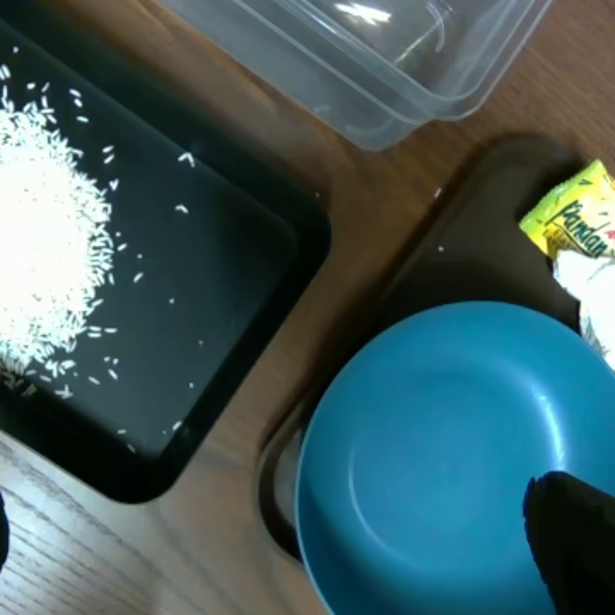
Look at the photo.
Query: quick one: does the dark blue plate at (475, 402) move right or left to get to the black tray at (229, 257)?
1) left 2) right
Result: 1)
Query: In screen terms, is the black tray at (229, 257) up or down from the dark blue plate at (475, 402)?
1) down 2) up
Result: 2)
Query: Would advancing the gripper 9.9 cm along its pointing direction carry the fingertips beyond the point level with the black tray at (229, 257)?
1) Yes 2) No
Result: 2)
